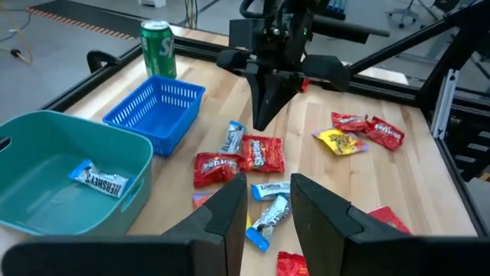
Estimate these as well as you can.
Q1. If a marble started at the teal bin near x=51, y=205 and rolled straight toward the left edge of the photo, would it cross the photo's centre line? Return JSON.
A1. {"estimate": "no"}

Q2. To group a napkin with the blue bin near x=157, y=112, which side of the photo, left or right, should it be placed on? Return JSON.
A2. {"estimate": "left"}

